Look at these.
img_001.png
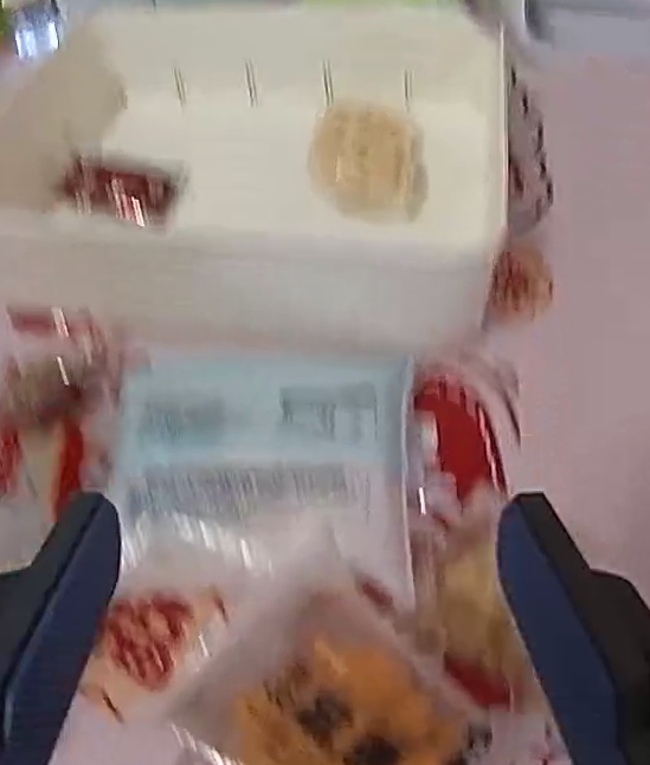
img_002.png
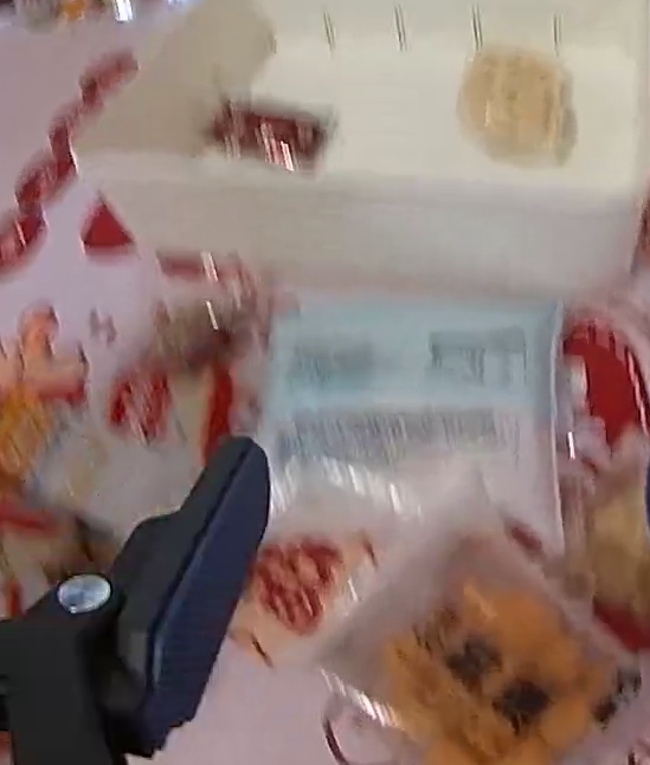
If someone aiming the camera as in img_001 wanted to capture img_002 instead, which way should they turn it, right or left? left
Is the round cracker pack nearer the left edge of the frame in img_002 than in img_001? no
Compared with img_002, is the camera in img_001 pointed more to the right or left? right
